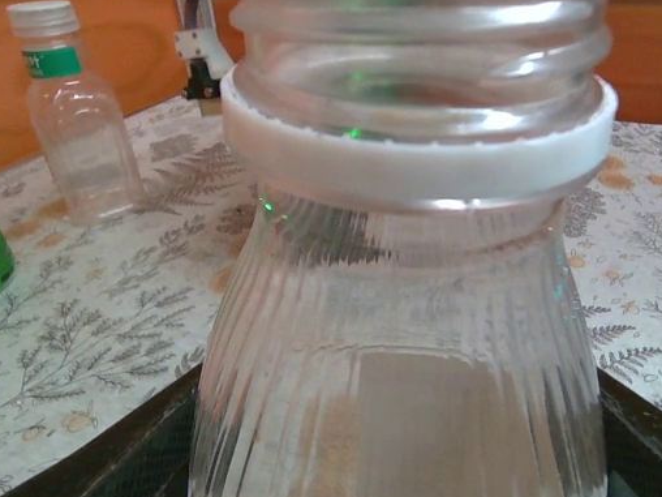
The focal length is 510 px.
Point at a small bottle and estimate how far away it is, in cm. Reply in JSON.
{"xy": [74, 106], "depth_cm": 36.4}
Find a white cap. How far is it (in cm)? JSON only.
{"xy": [37, 18], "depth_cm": 33.8}
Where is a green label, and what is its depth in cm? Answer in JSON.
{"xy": [54, 63], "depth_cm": 35.1}
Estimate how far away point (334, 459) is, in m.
0.069
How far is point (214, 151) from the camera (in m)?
0.530
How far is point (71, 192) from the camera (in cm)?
38.8
